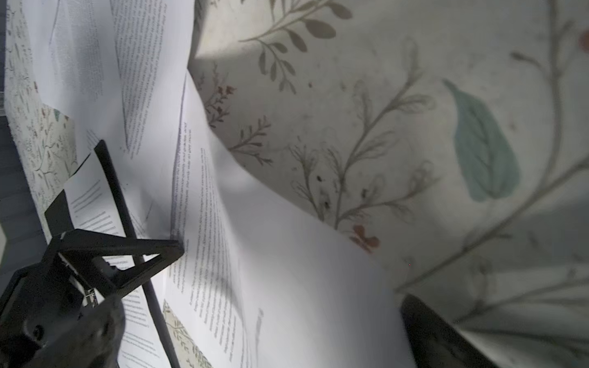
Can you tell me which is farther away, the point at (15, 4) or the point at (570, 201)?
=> I think the point at (15, 4).
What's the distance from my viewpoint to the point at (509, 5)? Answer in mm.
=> About 73 mm from the camera.
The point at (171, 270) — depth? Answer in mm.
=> The depth is 235 mm.
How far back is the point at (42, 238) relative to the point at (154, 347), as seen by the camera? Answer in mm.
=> The point at (42, 238) sits 366 mm further back.
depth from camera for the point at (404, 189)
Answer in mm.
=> Somewhere near 102 mm.
